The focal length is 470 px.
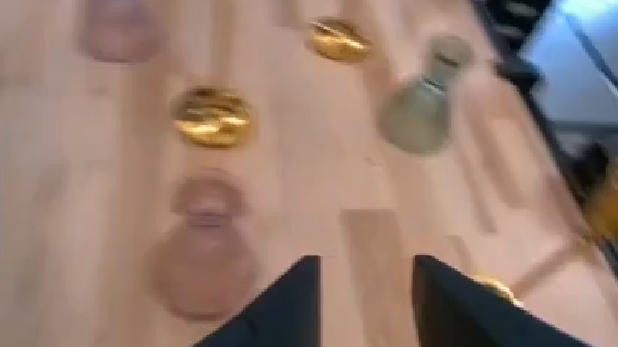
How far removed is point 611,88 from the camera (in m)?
2.218

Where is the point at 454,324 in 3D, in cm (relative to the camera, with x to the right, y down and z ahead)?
(2.5, 2.6, 7.7)

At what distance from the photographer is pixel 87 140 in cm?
38.1

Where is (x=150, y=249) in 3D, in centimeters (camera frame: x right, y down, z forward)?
(-11.2, 5.5, 33.3)

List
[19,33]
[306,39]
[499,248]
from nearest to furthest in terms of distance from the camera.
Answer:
[499,248]
[19,33]
[306,39]

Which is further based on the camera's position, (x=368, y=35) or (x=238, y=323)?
(x=368, y=35)

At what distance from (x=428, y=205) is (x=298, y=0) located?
30.4 centimetres

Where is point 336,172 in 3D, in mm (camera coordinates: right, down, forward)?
(24, -1, 409)

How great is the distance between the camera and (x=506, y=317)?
0.234ft

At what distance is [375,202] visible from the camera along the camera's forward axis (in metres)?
0.397

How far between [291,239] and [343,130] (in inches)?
5.22

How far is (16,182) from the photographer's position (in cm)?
34.6

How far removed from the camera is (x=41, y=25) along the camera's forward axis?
45.3 centimetres

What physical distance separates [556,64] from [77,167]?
7.858ft

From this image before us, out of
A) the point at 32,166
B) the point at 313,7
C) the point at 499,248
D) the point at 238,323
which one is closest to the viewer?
the point at 238,323

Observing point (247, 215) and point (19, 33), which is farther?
point (19, 33)

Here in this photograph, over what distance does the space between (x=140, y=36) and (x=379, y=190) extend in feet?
0.889

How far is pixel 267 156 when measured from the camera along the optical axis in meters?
0.407

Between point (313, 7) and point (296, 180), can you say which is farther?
point (313, 7)

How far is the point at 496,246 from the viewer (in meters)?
0.390

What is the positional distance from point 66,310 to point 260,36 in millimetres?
329

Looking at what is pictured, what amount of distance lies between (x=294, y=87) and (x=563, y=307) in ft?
1.024

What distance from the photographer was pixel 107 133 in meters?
0.390
